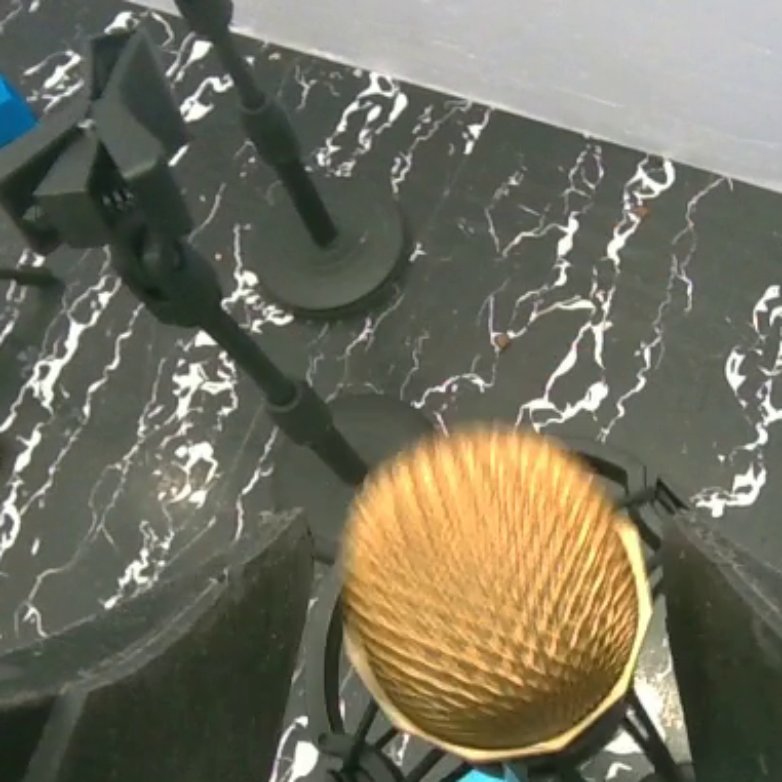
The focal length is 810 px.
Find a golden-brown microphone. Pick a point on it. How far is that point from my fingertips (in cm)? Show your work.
Where the fingertips would meet: at (483, 532), depth ≈ 14.9 cm
Golden-brown microphone: at (497, 592), depth ≈ 11.1 cm
Ahead = object depth - fingertip depth = 11.1 - 14.9 = -3.8 cm
Right of the fingertips ≈ 0.2 cm
Down from the fingertips ≈ 0.3 cm
Total distance = sqrt(ahead^2 + right^2 + down^2) = sqrt((-3.8)^2 + 0.2^2 + 0.3^2) = 3.8 cm
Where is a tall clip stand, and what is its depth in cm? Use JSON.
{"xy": [337, 253], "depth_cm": 53.7}
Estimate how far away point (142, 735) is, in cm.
7.5
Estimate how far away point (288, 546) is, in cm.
12.8
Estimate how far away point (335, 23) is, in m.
0.589
